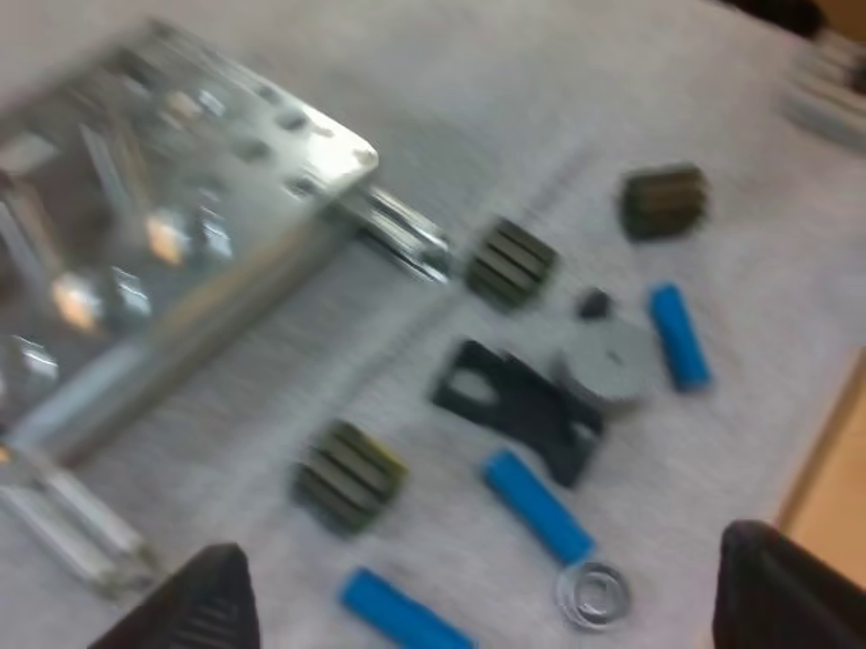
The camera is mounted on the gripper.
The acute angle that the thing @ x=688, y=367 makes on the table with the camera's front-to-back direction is 14 deg.
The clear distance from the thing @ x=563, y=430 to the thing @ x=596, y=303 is 0.05 m.
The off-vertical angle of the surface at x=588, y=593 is 88 deg.
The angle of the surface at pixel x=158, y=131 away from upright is 88 deg.
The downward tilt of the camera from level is 57 deg.
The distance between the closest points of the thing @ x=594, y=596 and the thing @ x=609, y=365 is 0.07 m.
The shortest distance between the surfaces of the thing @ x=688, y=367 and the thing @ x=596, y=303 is 0.02 m.
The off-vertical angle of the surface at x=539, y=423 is 79 deg.
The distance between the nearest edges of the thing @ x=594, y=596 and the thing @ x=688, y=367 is 0.10 m.
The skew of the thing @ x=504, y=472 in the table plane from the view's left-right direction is 50 deg.
